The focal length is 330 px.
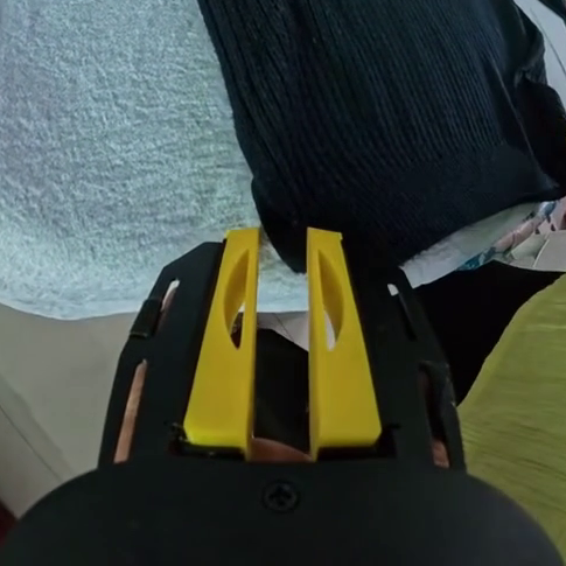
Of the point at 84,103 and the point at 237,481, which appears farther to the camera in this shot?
the point at 84,103

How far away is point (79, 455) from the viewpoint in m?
0.92

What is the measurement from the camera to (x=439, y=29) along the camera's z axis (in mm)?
250

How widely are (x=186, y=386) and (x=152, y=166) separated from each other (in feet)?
0.49

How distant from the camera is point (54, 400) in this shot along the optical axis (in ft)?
2.91

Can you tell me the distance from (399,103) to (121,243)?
8.93 inches

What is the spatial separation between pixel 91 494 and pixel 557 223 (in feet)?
8.40

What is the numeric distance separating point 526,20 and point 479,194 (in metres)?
0.39

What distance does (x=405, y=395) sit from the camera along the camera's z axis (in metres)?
0.07

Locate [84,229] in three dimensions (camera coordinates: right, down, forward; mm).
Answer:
(-111, -27, 161)

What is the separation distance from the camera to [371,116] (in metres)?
0.22

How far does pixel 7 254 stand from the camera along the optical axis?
0.15 m

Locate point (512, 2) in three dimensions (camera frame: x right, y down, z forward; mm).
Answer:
(358, -410, 304)

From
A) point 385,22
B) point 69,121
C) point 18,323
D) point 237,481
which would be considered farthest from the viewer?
point 18,323

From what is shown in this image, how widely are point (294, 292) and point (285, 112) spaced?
0.12 meters

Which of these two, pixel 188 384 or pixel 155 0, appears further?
pixel 155 0

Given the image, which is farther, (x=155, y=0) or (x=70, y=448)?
(x=70, y=448)

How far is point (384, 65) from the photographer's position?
22.2cm

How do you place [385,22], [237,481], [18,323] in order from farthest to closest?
[18,323]
[385,22]
[237,481]

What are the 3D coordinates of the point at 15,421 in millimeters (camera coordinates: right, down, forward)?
(-873, 491, 825)

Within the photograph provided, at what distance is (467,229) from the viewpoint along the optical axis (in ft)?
0.83

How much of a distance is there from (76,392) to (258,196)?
41.74 inches

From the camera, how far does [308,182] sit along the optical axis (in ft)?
0.65
